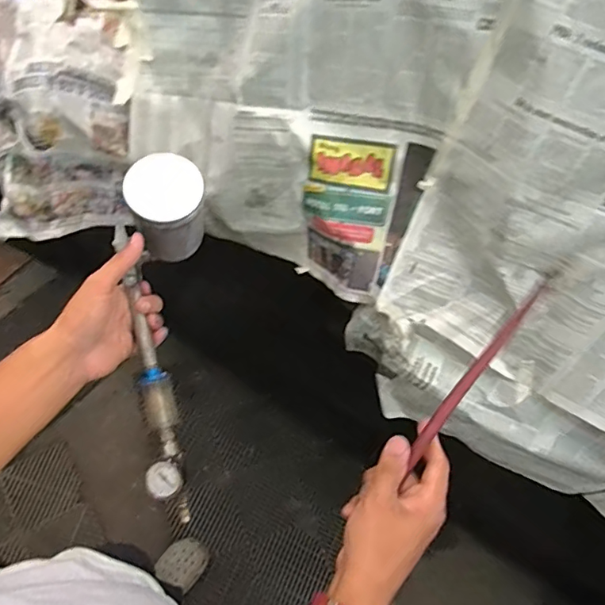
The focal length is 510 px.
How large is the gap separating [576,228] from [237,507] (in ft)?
3.881

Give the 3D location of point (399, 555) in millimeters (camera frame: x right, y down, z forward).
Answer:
(78, 209, 418)

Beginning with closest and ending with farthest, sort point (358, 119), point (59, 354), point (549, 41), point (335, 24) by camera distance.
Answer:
1. point (59, 354)
2. point (549, 41)
3. point (335, 24)
4. point (358, 119)

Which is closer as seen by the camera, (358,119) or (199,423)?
(358,119)

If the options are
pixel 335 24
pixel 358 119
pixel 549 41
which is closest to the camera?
pixel 549 41

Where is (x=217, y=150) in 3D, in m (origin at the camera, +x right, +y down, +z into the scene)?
(-0.138, -0.240, 0.809)

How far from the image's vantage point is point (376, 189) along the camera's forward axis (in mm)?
764

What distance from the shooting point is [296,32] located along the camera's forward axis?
0.685m

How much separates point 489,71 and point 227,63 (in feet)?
1.220

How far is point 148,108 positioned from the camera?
0.834 m

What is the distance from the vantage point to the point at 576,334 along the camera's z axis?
2.421 ft

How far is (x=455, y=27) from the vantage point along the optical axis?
63.8 centimetres

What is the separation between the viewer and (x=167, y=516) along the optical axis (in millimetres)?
1402

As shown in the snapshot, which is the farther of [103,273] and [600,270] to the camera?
[600,270]

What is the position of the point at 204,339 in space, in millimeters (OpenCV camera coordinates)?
(-333, 126, 1662)

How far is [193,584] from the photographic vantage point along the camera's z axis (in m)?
1.299

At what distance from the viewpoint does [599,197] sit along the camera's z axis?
64.3 cm

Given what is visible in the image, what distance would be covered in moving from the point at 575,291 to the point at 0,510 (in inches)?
58.54

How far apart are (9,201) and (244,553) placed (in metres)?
1.116

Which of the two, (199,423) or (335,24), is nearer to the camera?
(335,24)

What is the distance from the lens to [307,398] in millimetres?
1601

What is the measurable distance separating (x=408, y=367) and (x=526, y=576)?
3.523ft

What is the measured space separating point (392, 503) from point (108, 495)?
4.018 ft
